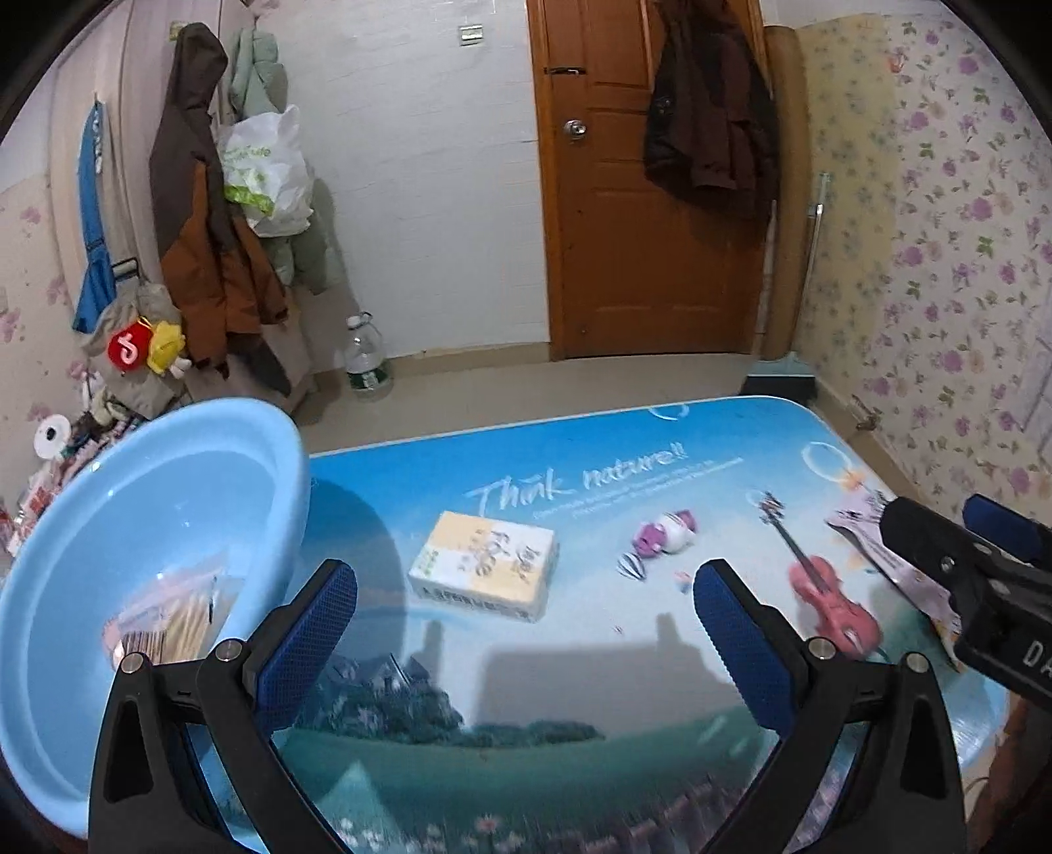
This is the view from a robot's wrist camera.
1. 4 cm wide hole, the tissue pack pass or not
No
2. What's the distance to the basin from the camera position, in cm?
19.6
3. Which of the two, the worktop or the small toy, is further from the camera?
small toy
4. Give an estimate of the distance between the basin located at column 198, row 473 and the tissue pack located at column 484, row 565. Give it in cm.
19.5
